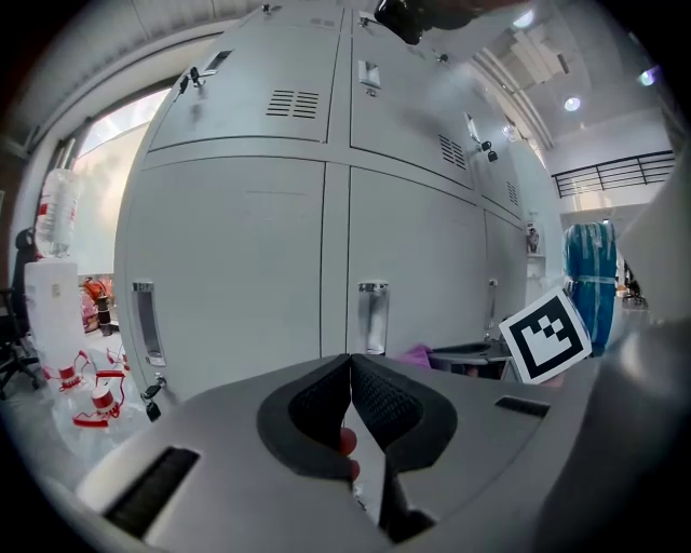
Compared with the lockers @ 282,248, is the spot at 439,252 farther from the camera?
yes
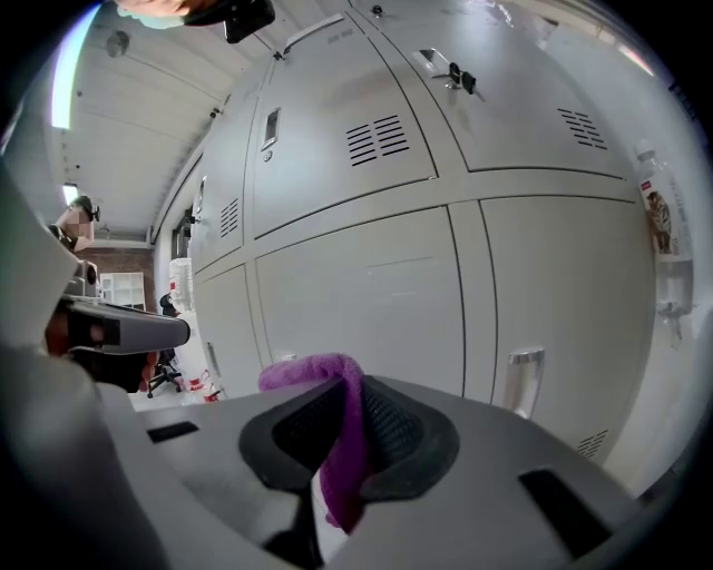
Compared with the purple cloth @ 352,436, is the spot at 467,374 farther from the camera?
yes
